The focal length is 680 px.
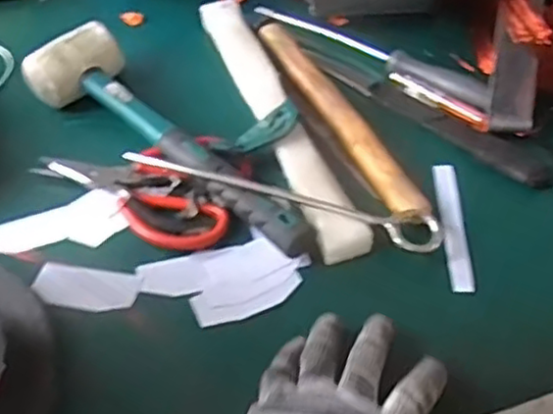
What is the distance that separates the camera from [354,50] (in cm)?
60.4

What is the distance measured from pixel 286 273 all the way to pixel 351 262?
0.044m

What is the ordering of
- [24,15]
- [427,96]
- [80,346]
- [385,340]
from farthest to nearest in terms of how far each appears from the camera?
[24,15] → [427,96] → [80,346] → [385,340]

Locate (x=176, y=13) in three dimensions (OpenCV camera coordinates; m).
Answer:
(-0.097, -0.189, 0.671)

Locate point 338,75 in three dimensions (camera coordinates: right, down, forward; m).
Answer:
(0.052, -0.110, 0.569)

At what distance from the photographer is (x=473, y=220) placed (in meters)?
0.473

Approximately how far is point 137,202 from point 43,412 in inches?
6.20

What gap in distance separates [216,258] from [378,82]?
0.214m

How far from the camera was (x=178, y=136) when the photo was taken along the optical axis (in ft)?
1.650

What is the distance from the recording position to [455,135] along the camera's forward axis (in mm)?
513

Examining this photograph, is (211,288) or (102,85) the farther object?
(102,85)

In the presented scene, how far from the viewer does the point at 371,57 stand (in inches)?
23.51

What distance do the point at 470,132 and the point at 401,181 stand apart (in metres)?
0.078

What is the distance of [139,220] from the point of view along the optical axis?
48.2 cm

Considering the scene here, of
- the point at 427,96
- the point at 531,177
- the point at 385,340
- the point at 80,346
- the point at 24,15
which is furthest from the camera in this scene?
the point at 24,15

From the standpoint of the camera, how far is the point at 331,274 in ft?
1.488

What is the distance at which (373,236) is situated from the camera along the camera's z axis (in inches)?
17.86

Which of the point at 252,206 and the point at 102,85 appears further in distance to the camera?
the point at 102,85

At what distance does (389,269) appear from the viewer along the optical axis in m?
0.454

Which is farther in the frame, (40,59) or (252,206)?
(40,59)

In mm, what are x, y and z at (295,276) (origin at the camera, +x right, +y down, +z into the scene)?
(13, 46, 450)

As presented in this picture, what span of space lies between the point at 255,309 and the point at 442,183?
0.164 meters

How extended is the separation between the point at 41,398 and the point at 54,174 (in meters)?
0.185
